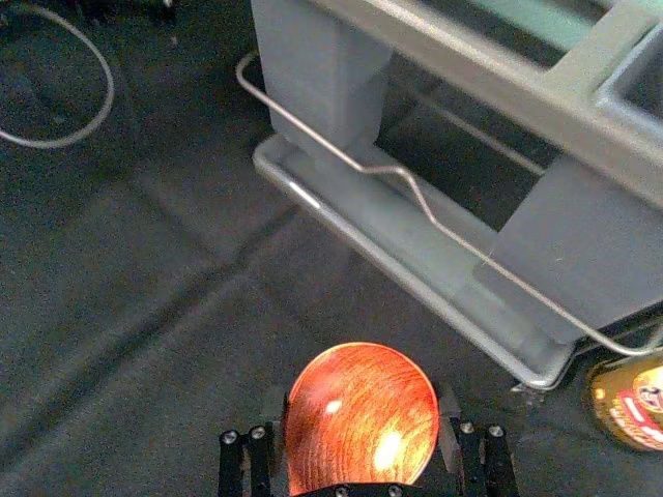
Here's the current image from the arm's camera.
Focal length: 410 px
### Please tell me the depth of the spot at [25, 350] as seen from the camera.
It's roughly 23.9 cm from the lens.

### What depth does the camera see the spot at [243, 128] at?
Its depth is about 31.3 cm.

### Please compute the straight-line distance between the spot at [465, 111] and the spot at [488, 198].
Close to 8.6 cm.

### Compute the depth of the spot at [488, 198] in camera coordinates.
29.2 cm.

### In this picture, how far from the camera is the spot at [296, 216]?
28.0 cm.

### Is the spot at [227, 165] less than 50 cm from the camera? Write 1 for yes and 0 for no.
1

